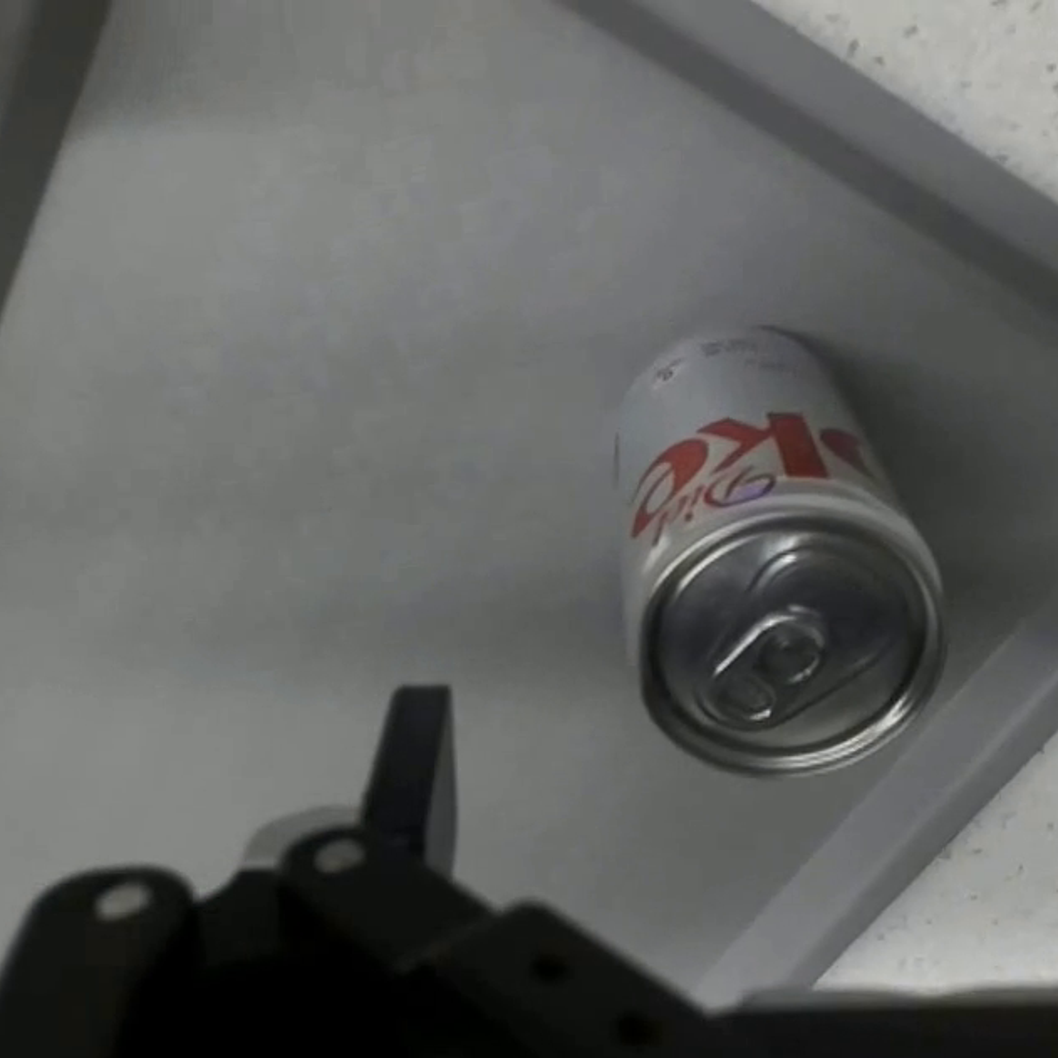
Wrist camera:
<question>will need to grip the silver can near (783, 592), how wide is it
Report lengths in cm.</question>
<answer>It's about 5.2 centimetres across.</answer>
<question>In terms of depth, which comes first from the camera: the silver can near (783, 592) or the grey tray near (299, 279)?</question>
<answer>The silver can is nearer.</answer>
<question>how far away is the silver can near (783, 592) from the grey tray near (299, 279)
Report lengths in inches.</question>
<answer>approx 5.9 inches</answer>
